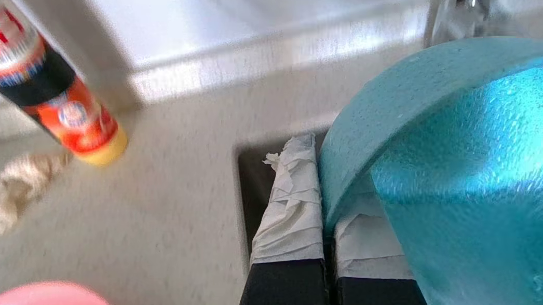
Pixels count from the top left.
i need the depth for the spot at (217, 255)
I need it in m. ~0.283 m
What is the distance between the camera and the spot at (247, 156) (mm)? ~342 mm
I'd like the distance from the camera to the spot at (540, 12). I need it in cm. ~38.3 cm
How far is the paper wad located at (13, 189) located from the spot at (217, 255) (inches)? ~10.3 in
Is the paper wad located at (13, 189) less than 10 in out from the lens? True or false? False
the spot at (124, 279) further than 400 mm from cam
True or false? False
